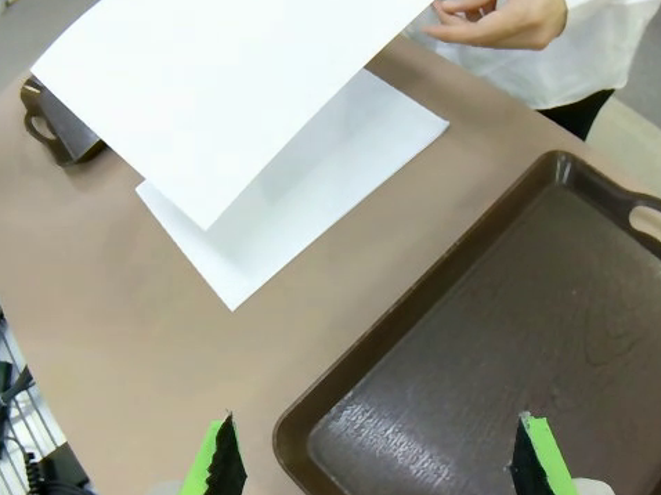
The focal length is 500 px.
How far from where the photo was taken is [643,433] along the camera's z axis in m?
0.335

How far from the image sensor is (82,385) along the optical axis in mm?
454

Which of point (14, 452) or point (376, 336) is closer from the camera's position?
point (376, 336)

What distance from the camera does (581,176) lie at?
0.440 meters

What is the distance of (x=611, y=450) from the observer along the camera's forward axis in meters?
0.335

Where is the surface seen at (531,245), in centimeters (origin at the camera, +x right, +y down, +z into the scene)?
(18.3, -0.3, 43.1)

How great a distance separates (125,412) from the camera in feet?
1.419

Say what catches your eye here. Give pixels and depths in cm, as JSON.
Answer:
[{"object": "matching tray", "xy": [538, 333], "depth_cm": 39.3}]

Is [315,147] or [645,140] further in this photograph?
[645,140]

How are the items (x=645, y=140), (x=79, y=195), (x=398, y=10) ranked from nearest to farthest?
(x=398, y=10) → (x=79, y=195) → (x=645, y=140)

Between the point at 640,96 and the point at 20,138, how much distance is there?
1.931m

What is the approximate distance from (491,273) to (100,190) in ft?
1.505

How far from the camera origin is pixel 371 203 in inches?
19.17

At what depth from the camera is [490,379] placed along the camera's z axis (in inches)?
15.11

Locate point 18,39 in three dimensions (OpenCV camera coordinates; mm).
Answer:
(-2091, -1400, 2661)

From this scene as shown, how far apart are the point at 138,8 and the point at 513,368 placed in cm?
42.7

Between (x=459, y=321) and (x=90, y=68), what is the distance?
36.7cm

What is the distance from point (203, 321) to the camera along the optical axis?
1.514ft
